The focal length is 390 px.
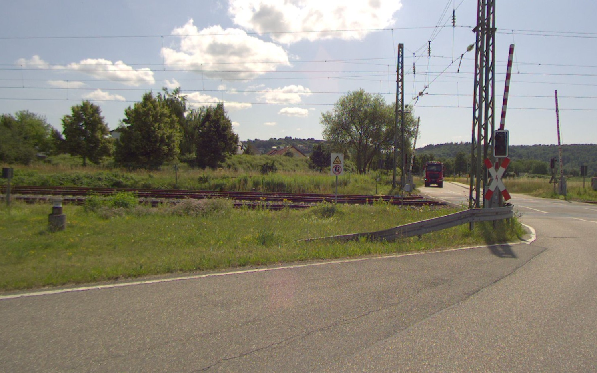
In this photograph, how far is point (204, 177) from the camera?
32.4 metres

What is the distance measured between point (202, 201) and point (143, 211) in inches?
82.2

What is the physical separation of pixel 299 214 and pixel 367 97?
4251cm

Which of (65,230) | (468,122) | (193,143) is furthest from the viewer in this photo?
(193,143)

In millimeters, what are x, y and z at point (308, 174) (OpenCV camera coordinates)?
(841, -954, 32975)

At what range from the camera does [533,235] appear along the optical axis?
970cm

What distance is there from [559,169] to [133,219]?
2916cm

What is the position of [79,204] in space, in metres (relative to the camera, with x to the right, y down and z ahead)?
(-8.37, 0.65, 15.57)

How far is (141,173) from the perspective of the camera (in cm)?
3256

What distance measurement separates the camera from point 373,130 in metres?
52.1

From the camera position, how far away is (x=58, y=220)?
1023cm

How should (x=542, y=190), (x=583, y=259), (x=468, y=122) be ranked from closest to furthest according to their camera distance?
(x=583, y=259)
(x=468, y=122)
(x=542, y=190)

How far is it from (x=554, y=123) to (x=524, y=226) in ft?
69.7

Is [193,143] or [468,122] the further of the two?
[193,143]

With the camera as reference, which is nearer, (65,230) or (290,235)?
(290,235)

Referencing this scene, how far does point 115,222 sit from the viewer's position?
11354 mm

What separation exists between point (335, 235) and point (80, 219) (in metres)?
7.64

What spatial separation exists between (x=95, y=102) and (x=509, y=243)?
154ft

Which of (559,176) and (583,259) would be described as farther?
(559,176)

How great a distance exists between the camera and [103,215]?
42.5 feet

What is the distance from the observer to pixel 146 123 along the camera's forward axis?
1605 inches

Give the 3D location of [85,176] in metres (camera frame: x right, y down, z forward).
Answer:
(-17.17, -0.82, 32.80)

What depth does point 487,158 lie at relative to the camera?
11888mm
